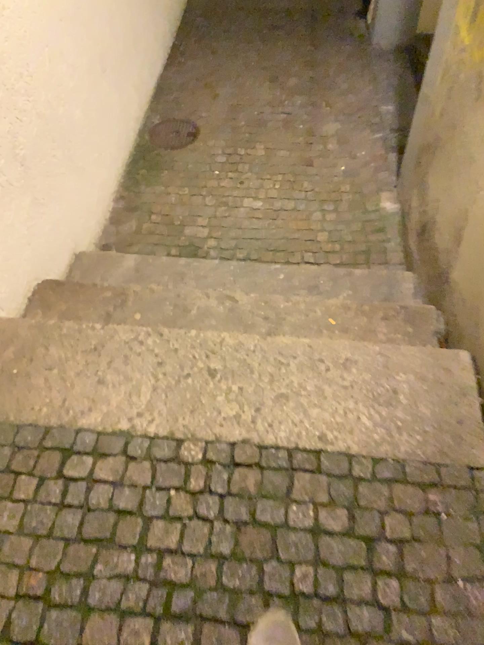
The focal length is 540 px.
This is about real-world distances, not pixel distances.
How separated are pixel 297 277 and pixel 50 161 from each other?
105 cm

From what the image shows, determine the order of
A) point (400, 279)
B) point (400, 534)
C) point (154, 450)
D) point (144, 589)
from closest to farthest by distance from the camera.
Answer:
1. point (144, 589)
2. point (400, 534)
3. point (154, 450)
4. point (400, 279)

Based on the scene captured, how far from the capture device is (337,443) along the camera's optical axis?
1.31 meters

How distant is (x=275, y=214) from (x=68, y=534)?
6.14 ft

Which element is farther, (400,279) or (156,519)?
(400,279)

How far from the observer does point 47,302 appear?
1895 millimetres

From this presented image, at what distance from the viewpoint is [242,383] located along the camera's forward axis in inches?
56.6

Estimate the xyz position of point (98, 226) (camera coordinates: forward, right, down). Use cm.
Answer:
(258, -68, -43)

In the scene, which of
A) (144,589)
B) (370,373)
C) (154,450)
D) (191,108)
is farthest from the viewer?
(191,108)

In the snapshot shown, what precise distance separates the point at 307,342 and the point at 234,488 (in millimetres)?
500

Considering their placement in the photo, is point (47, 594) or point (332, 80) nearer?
point (47, 594)

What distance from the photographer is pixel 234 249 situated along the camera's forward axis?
248 cm

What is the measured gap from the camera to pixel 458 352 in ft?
4.89

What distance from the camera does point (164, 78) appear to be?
141 inches

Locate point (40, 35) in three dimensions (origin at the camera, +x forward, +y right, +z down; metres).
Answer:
(1.85, -0.69, -0.97)

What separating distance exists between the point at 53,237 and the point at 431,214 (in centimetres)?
141

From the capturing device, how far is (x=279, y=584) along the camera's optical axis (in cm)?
109

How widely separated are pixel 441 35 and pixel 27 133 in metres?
1.45

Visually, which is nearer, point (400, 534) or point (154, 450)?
point (400, 534)

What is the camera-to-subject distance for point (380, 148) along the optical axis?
3000 millimetres

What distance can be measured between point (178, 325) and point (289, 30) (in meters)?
3.13

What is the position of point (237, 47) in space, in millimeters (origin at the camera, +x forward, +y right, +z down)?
(3830, -28, -1911)

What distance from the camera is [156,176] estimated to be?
9.54 ft
